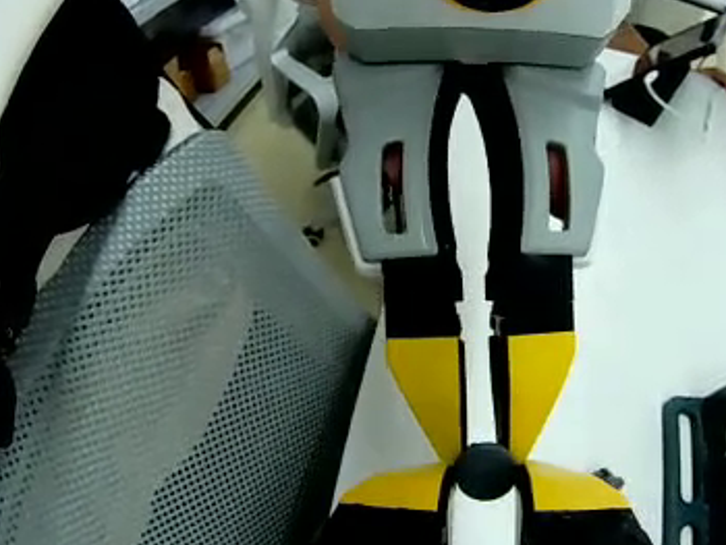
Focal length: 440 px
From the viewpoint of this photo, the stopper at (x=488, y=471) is 11.6cm away.
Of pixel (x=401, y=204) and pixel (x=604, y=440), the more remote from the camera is pixel (x=604, y=440).
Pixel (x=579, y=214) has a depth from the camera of 11.4cm.
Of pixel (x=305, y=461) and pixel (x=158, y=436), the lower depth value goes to pixel (x=158, y=436).
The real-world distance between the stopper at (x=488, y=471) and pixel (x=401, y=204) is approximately 8.2cm.
